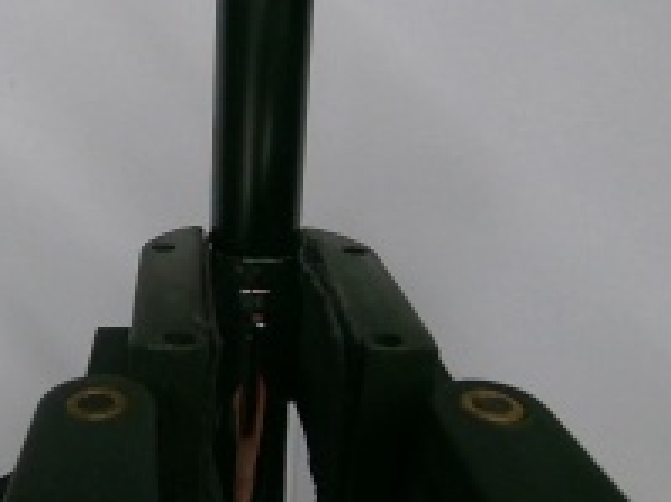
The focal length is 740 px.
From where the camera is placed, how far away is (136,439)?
0.061 meters

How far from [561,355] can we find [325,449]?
0.121m

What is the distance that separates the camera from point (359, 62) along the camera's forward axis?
19.6 centimetres

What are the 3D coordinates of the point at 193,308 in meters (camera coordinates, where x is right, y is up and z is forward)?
(-0.015, -0.006, 0.074)

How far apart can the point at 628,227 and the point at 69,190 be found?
5.52 inches

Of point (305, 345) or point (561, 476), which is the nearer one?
point (561, 476)

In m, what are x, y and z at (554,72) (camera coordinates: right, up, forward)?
(0.056, 0.047, 0.210)

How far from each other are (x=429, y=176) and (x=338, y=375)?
0.123 metres

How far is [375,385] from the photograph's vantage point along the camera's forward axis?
0.242ft

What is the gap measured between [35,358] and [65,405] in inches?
3.97

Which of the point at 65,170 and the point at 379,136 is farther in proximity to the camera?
the point at 379,136

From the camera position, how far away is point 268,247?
81mm

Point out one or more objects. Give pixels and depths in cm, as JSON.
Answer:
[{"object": "black pen", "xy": [268, 62], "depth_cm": 7.5}]

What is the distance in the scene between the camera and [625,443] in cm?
18.7

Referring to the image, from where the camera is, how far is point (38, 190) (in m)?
0.165

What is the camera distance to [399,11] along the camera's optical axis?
20.3 centimetres

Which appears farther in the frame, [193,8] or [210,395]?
[193,8]

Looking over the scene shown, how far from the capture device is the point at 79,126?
17.2 centimetres
